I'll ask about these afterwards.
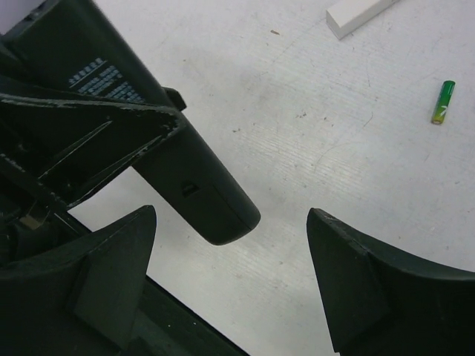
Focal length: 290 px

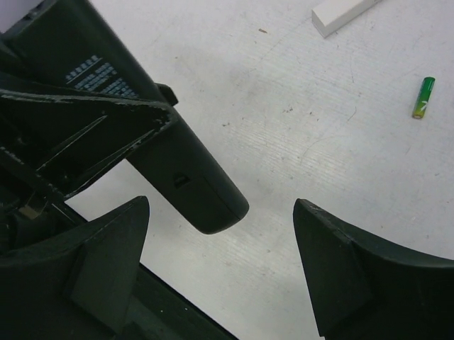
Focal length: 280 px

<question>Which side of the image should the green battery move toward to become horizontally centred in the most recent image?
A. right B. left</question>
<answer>B.</answer>
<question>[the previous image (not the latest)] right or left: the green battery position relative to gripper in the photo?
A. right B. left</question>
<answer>A.</answer>
